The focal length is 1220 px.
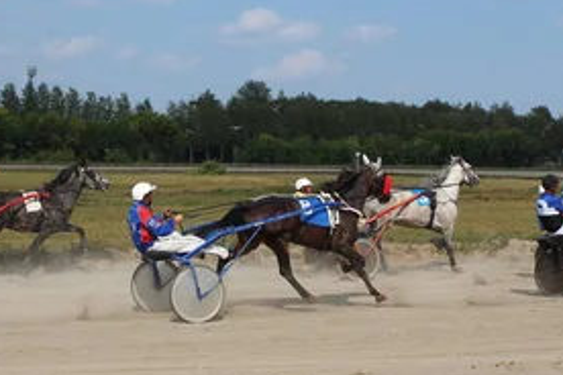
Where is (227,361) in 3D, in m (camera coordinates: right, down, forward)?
(-0.48, 1.55, 10.82)

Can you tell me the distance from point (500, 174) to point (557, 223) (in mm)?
48129

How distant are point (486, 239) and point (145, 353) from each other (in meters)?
13.1

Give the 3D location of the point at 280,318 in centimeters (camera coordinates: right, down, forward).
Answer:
(-1, 147, 1365)

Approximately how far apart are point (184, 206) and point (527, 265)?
17231 millimetres

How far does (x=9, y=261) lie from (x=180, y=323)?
686 cm

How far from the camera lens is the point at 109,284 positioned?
1722 centimetres

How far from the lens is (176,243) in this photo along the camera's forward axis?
13402mm

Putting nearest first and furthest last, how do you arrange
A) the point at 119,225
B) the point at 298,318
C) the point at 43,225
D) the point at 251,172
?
the point at 298,318 < the point at 43,225 < the point at 119,225 < the point at 251,172

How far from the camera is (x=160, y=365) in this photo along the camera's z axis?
10519 mm

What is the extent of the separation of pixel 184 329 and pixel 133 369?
245cm

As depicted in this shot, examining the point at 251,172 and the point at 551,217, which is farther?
the point at 251,172

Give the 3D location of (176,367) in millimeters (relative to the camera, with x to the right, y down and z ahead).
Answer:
(-897, 1542, 10420)

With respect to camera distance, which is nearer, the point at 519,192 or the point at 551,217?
the point at 551,217

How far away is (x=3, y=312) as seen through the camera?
561 inches

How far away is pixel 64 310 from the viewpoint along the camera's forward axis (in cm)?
1438

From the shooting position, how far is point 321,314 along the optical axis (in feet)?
46.0

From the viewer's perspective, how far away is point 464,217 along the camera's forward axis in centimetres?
3309

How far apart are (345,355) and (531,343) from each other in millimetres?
2018

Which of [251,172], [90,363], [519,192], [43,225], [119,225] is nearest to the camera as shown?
[90,363]

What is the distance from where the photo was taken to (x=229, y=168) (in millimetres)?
72270

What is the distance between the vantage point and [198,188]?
154 ft
